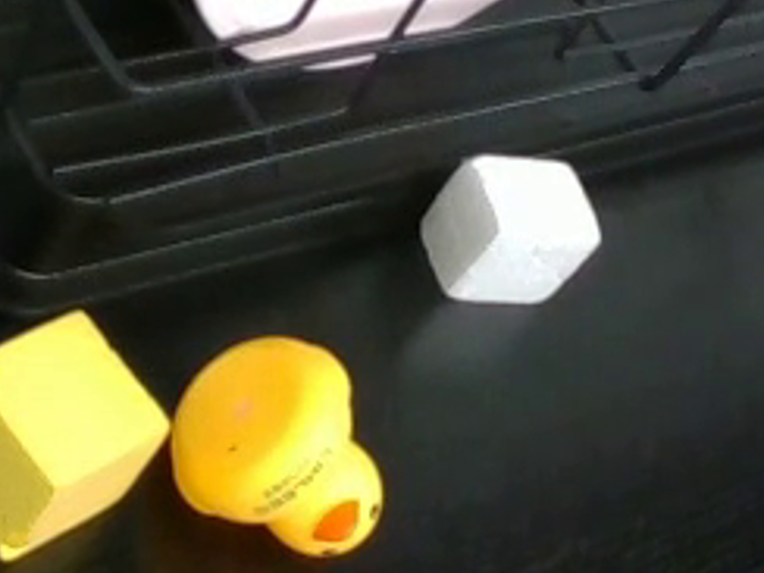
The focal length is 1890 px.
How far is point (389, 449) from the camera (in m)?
0.493
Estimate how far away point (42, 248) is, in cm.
46.5
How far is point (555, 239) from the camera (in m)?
0.525
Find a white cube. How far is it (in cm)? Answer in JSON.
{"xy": [511, 227], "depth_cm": 51.9}
